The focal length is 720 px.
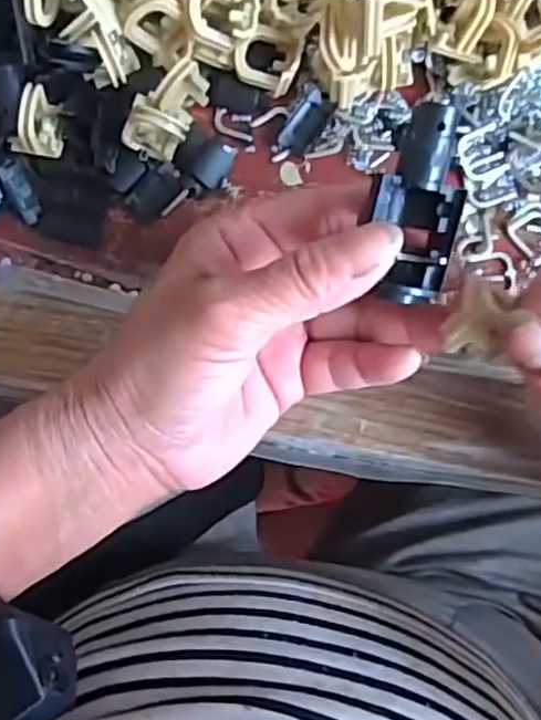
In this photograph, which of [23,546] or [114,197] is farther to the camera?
[114,197]

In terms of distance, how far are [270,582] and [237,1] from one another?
22.9 cm

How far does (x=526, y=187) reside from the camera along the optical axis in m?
0.295

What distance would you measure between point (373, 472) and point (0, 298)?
0.510ft

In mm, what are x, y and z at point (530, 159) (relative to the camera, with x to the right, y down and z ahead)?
(97, -76, 294)

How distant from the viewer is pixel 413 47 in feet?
0.946

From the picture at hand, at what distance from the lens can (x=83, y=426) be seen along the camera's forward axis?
206 mm

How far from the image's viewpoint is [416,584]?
38.9 centimetres

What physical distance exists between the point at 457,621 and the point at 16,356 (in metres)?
0.246

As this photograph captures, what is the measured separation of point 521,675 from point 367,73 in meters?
0.275

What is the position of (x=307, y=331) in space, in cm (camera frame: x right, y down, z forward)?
(1.1, -0.9, 24.2)

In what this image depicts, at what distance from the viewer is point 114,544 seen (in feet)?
1.158

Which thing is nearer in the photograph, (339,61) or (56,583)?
(339,61)

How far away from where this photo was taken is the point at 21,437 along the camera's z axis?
207 mm

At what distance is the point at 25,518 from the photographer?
20.9 centimetres

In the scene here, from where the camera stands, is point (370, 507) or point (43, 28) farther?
point (370, 507)

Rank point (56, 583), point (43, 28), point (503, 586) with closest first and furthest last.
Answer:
1. point (43, 28)
2. point (56, 583)
3. point (503, 586)

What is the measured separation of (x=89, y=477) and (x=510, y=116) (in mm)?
208

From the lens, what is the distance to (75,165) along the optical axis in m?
0.276

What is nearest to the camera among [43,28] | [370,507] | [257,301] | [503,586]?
[257,301]

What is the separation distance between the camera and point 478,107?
29.2 centimetres

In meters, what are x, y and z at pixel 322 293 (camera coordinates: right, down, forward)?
(0.013, -0.017, 0.195)

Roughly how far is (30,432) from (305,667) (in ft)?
0.457
